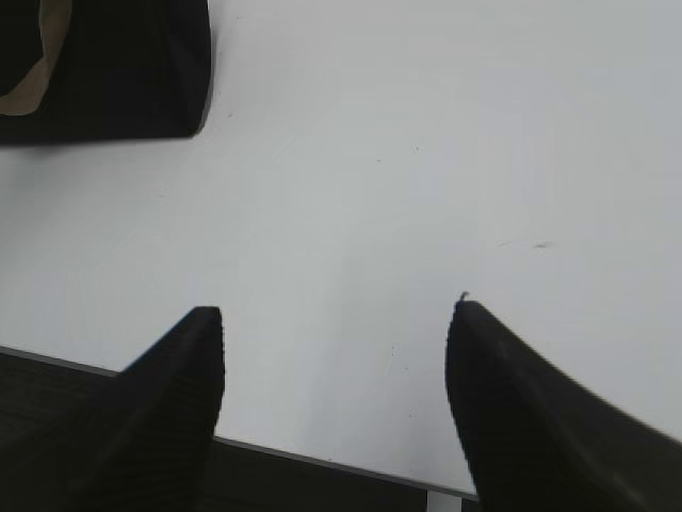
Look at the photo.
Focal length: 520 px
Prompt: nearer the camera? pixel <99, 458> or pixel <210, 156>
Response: pixel <99, 458>

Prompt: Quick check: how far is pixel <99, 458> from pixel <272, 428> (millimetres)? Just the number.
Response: 270

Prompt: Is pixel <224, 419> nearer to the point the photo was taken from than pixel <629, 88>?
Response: yes

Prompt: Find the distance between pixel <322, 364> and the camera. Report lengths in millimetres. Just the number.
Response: 342

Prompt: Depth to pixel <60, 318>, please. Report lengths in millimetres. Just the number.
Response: 355

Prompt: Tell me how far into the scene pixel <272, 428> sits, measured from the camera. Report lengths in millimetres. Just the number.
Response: 319

